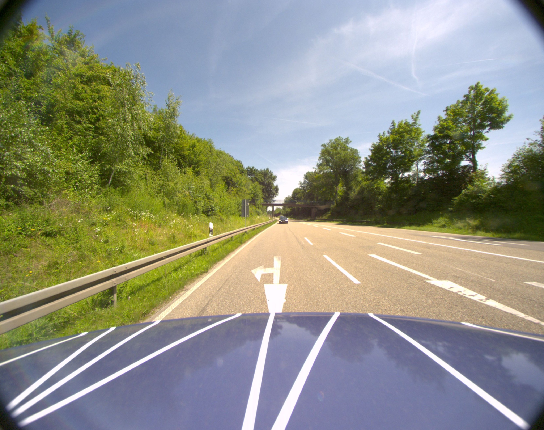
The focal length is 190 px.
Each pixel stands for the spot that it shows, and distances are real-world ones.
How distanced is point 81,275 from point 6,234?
7.66ft

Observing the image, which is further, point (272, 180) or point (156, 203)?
point (272, 180)

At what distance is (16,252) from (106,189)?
246 inches

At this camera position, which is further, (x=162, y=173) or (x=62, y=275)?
(x=162, y=173)

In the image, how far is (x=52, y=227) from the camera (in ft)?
20.2

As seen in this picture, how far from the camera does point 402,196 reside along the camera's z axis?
27074 millimetres

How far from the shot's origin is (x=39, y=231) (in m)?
6.05

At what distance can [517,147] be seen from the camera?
54.3ft

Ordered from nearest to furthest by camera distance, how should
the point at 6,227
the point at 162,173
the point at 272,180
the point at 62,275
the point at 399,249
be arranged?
the point at 62,275, the point at 6,227, the point at 399,249, the point at 162,173, the point at 272,180

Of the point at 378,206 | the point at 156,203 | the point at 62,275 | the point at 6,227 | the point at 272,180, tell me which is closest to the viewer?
the point at 62,275

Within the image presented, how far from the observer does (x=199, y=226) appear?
15773 mm

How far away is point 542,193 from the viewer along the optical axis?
1369 centimetres

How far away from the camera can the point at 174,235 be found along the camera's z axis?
1034 cm

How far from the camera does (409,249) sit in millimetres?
8467

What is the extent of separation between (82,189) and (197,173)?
1097 inches

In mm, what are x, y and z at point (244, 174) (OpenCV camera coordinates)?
(-8845, -13428, 59895)

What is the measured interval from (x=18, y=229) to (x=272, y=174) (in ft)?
241

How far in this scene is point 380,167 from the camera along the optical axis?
27275 mm

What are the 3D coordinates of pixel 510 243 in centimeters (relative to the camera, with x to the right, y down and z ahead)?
(1243, 136, 1000)

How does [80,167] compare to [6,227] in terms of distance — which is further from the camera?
[80,167]

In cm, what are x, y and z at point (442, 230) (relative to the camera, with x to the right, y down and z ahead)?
(1565, 125, 1764)

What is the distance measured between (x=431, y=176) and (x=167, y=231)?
29290 millimetres

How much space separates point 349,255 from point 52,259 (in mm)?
9219
